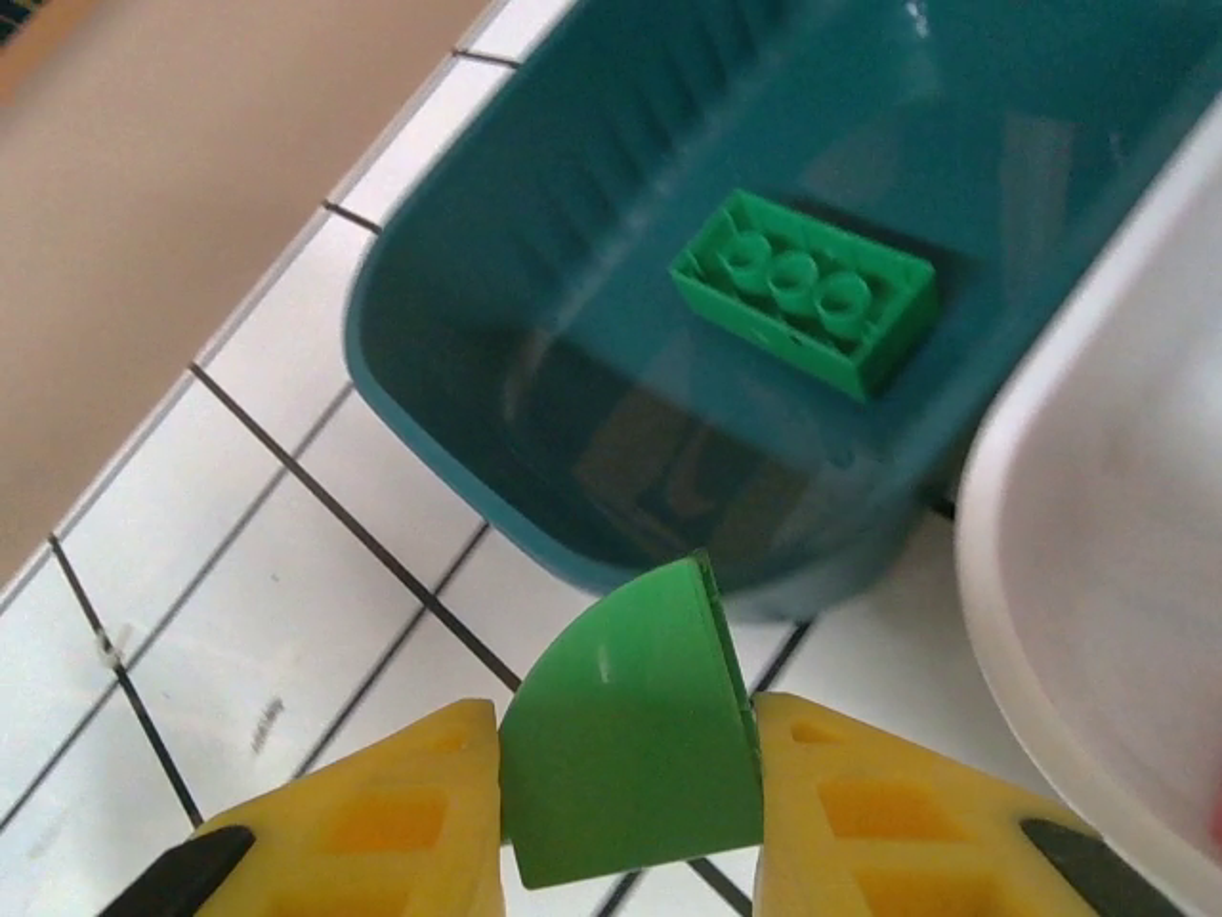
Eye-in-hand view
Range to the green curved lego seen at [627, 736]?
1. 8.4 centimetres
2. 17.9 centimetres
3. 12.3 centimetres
1
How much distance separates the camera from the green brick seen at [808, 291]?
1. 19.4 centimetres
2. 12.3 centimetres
1
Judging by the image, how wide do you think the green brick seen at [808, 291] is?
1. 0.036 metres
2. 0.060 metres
1
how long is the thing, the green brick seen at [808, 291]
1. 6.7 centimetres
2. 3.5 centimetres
1
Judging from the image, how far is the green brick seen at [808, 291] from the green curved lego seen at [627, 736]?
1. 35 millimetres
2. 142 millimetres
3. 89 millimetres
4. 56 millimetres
2
